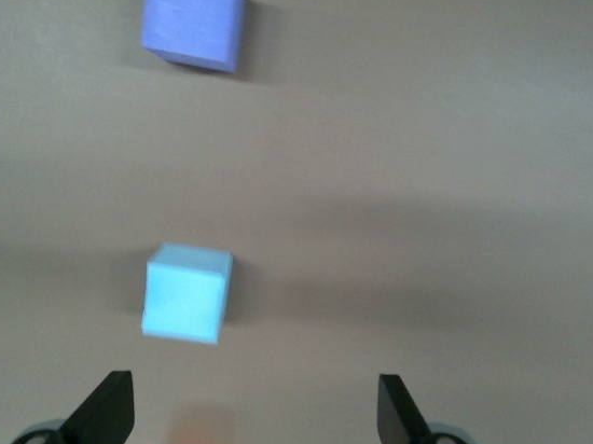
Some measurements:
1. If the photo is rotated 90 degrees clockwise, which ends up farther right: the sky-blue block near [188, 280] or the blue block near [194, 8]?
the blue block
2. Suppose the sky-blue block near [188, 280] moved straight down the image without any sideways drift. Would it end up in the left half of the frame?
yes
